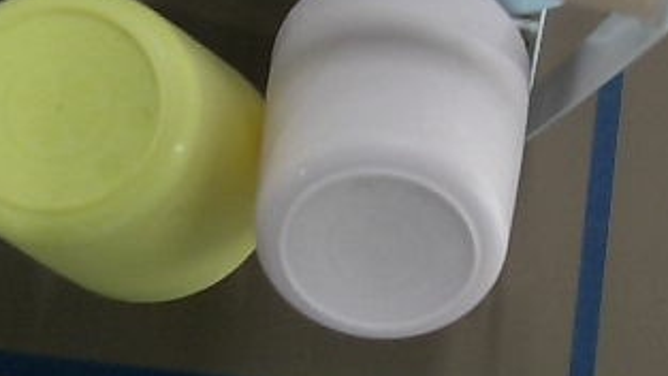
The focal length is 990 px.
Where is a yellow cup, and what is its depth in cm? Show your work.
Pixel: (97, 137)
Edge pixels: (32, 254), (181, 31)
Span in the image = √((181 − 32)² + (254 − 31)²) = 268 px
Actual span ≈ 5.7 cm
Depth = focal length × actual span / span in the image = 990 × 5.7 / 268 = 21.1 cm
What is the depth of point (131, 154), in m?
0.21
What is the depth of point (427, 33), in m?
0.24
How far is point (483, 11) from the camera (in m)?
0.26
